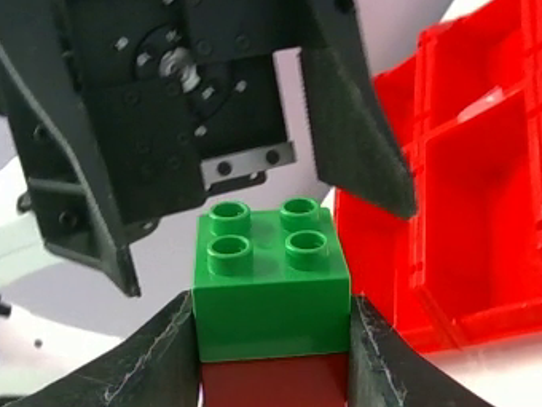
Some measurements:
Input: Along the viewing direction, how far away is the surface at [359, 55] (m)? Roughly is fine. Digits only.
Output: 0.20
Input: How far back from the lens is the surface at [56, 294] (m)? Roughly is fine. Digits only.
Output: 0.86
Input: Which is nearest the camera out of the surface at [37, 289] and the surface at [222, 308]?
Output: surface at [222, 308]
